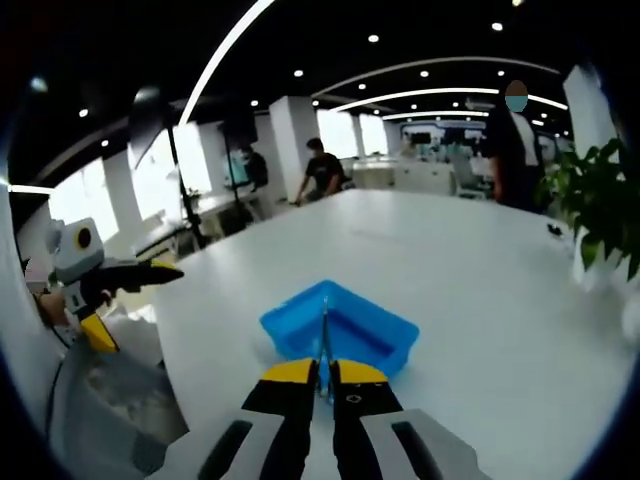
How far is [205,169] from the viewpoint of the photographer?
137.49 inches

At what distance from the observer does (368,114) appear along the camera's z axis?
17.285 feet

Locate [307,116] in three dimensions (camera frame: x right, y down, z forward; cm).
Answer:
(-29.9, -274.2, 349.3)

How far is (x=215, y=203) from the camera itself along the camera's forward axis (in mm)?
2201

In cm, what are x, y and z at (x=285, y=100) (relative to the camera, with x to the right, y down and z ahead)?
(-69.7, -291.6, 313.3)

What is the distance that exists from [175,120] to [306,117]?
2615mm

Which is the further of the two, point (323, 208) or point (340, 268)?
point (323, 208)

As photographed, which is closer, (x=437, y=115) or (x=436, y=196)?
(x=436, y=196)

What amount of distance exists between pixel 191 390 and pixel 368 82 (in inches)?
196.32

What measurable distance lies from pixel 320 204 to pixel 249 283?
0.67 m

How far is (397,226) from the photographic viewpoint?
24.24 inches

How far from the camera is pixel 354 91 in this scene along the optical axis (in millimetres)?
3713

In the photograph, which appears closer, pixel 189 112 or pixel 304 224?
pixel 304 224

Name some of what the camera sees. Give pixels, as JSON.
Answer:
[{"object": "tweezers", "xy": [325, 335]}]

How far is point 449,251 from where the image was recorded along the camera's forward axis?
17.04 inches

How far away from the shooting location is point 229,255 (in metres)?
0.63

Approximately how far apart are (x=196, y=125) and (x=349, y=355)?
183.26 inches

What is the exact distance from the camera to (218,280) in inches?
19.32
